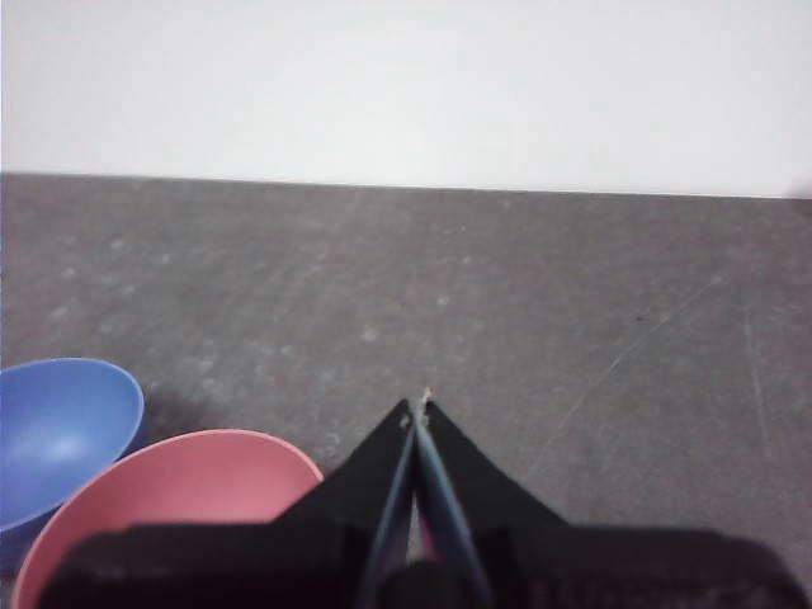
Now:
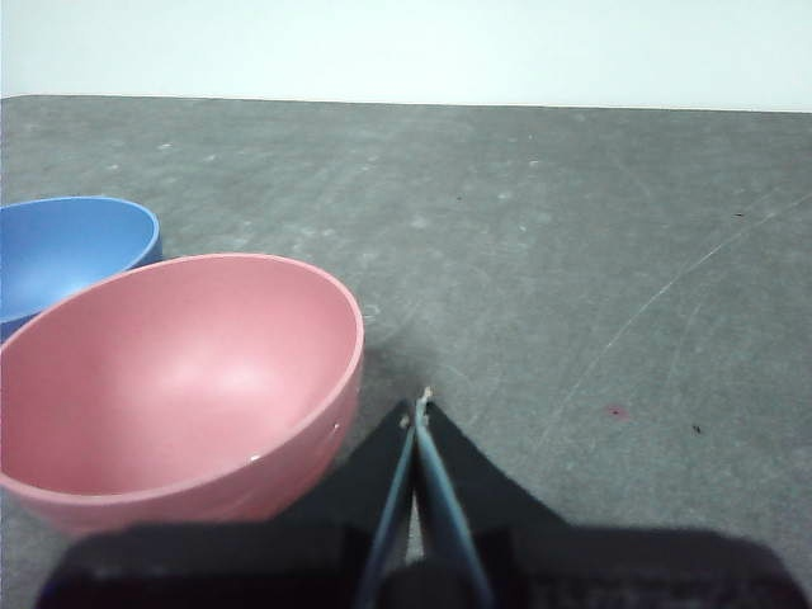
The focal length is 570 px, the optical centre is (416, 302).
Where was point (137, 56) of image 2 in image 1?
[79, 139]
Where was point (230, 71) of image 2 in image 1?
[175, 154]
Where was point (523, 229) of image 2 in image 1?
[460, 339]
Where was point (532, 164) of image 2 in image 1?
[465, 261]
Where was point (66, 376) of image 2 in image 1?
hidden
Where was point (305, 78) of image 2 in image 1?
[249, 161]
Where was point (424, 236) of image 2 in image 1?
[374, 351]
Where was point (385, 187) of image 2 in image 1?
[335, 292]
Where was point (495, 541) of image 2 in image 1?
on the gripper
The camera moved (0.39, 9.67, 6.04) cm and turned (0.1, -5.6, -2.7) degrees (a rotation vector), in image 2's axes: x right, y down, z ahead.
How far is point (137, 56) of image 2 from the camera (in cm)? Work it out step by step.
Same point in image 1: (79, 139)
Lens distortion: small
Without the rotation = (79, 139) rotated by (-0.1, 5.6, 2.7) degrees = (158, 135)
Shift in y = 135 - 56 = 79 px
Pixels from centre = 135 - 302 = -167 px
Depth = (focal length * move down - pixels from centre * move ahead) / shift = (570 * 9.67 - (-167) * 6.04) / 79 = (5511.9 - (-1008.68)) / 79 = 6520.58 / 79 = 82.5 cm
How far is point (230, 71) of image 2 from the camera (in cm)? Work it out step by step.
Same point in image 1: (175, 154)
Lens distortion: small
Without the rotation = (175, 154) rotated by (-0.1, 5.6, 2.7) degrees = (245, 151)
Shift in y = 151 - 71 = 80 px
Pixels from centre = 151 - 302 = -151 px
Depth = (focal length * move down - pixels from centre * move ahead) / shift = (570 * 9.67 - (-151) * 6.04) / 80 = (5511.9 - (-912.04)) / 80 = 6423.94 / 80 = 80.3 cm
